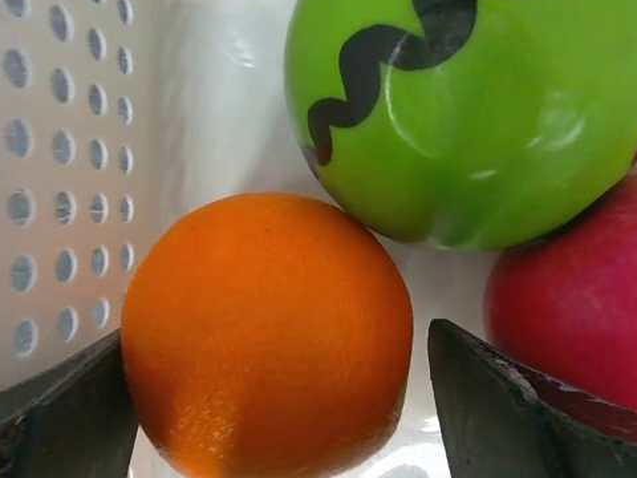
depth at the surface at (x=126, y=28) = 15.2 cm
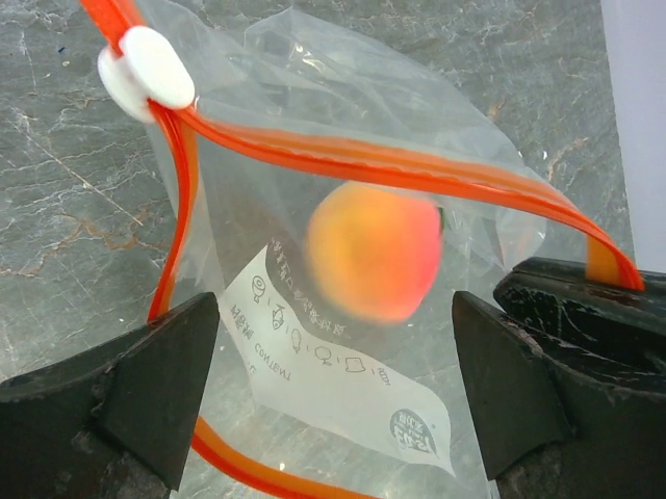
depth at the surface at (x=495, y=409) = 10.7 cm
